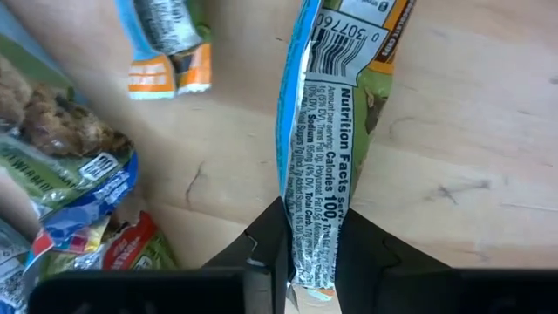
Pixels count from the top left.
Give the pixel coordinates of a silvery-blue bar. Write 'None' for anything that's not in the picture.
(318, 131)
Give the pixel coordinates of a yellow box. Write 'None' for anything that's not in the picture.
None
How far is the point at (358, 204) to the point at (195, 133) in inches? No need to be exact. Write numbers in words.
three inches
